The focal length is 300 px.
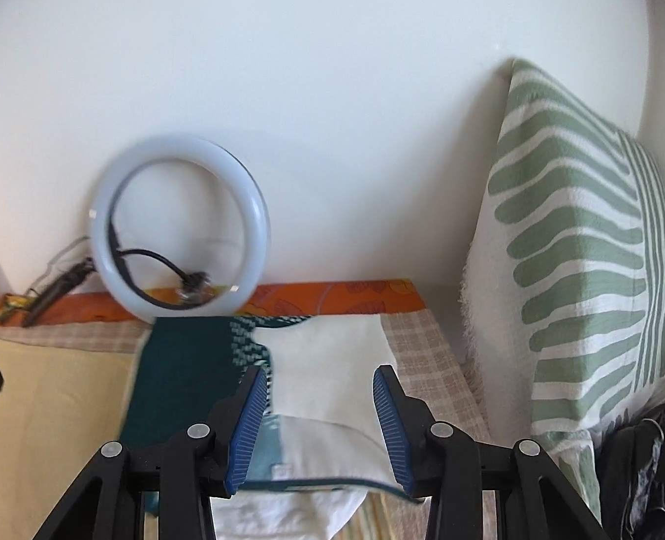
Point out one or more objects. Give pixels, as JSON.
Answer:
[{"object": "ring light", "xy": [181, 236]}]

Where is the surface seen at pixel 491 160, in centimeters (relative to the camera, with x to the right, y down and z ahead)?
(25.0, -17.6, 40.9)

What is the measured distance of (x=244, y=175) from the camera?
0.307 metres

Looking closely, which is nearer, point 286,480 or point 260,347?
point 286,480

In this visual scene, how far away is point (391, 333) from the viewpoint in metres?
0.401

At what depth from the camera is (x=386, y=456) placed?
0.219 m

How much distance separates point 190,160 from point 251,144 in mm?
75

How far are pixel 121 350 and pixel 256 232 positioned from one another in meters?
0.238

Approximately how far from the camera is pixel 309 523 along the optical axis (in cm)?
17.9

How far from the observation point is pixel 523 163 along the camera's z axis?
0.315 meters

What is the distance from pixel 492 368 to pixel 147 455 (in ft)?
1.315

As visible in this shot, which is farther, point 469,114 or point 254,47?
point 469,114

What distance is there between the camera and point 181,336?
0.890ft

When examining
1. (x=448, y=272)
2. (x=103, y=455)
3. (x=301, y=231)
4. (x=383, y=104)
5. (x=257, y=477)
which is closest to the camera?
(x=103, y=455)

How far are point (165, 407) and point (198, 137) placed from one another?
290 millimetres

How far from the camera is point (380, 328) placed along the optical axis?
0.327 m

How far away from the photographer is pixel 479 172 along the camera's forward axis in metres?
0.418

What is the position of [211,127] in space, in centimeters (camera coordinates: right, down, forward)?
(-13.8, -16.9, 30.4)
